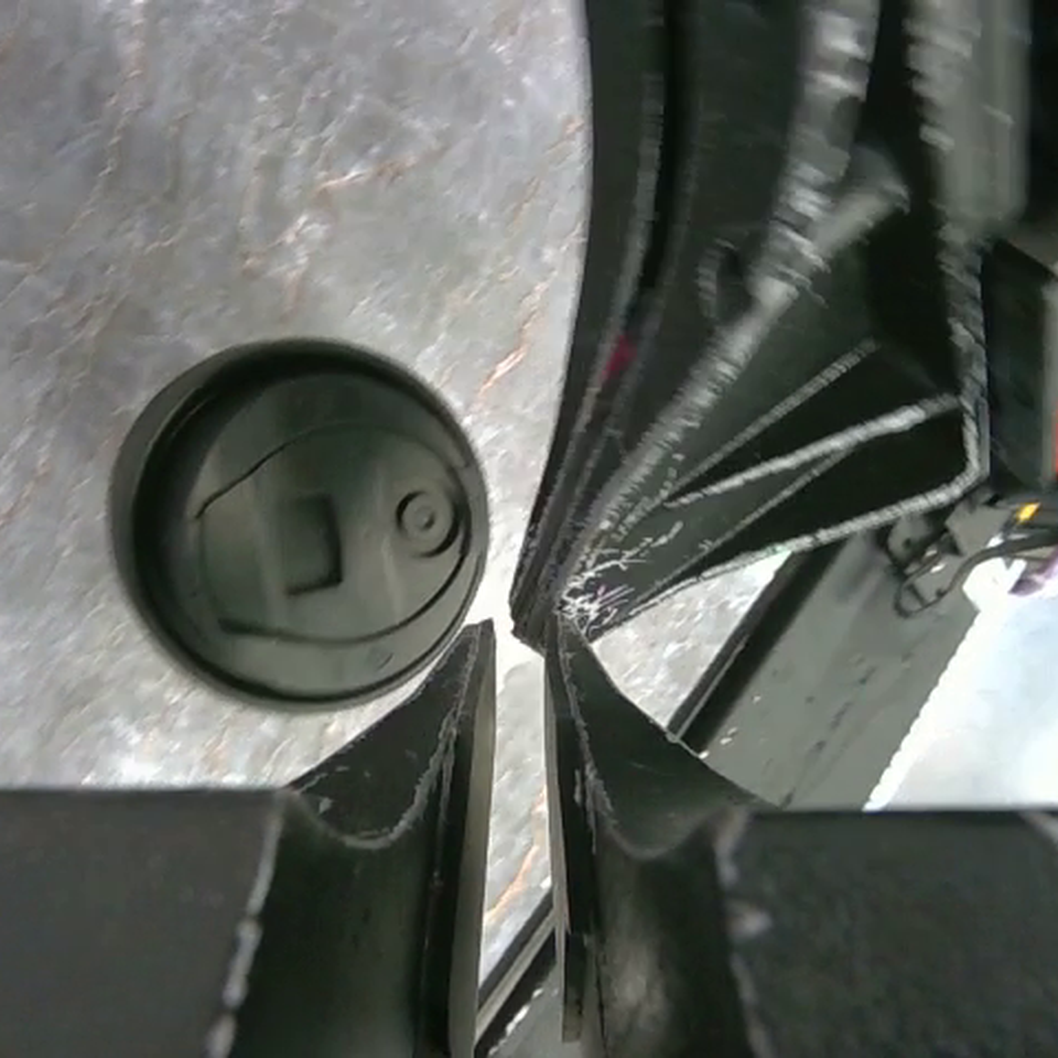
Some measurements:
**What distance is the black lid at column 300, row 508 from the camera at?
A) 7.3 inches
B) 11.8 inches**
A

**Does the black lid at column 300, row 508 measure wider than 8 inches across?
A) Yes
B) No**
B

